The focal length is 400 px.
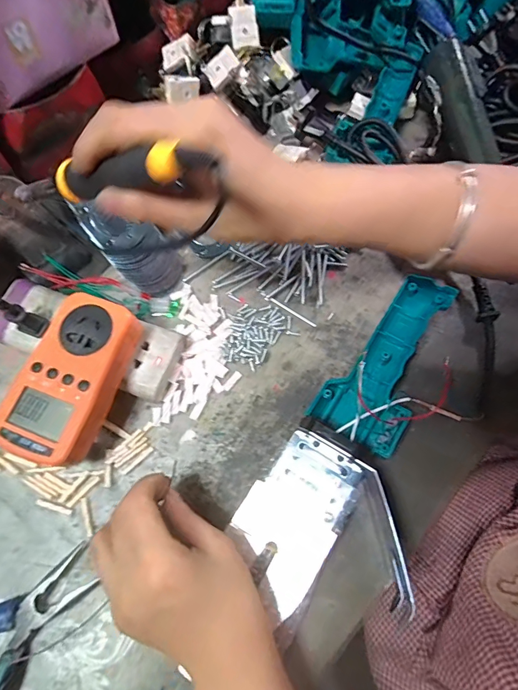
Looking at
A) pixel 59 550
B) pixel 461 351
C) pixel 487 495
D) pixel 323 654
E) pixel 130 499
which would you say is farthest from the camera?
pixel 487 495

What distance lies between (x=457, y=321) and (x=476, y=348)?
0.096ft

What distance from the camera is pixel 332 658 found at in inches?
10.74

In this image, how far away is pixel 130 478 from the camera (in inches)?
12.88

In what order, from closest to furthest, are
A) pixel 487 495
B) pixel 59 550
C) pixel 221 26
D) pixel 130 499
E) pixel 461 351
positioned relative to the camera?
pixel 130 499 → pixel 59 550 → pixel 461 351 → pixel 487 495 → pixel 221 26

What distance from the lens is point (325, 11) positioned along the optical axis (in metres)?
0.427

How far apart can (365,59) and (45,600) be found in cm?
60.0

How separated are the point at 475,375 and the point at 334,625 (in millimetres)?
230

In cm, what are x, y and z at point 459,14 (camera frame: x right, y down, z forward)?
(22.1, -36.4, 43.7)

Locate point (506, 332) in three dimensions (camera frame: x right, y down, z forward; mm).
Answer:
(229, -12, 368)

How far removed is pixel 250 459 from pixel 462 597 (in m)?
0.195

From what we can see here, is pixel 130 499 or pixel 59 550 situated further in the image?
pixel 59 550

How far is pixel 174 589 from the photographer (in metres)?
0.215

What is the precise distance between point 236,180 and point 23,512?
30.2 centimetres

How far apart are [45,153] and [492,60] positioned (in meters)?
0.512

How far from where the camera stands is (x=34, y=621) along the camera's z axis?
0.910ft

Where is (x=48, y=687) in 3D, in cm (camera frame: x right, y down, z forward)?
(-14.3, 23.4, 27.2)

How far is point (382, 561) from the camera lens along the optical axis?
295 millimetres

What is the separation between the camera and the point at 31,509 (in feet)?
1.044

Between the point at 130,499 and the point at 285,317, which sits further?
the point at 285,317

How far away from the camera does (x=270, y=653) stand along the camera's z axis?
235mm

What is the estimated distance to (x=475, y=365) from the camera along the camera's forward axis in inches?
13.97

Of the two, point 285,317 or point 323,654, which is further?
point 285,317
